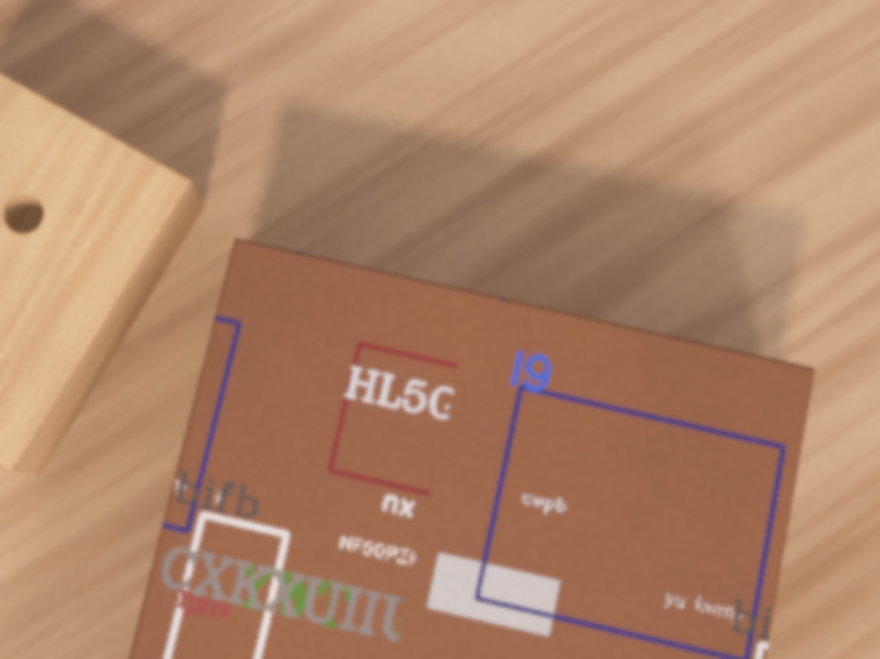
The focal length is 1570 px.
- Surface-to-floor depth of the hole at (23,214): 1 cm
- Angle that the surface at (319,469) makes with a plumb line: 90 deg
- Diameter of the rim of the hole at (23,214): 1 cm
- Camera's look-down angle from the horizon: 82 deg
